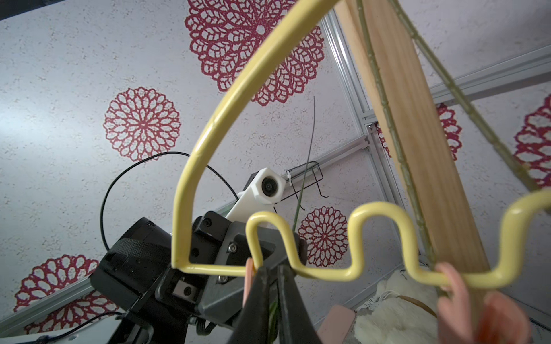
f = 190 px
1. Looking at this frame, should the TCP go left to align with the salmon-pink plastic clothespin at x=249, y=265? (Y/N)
Y
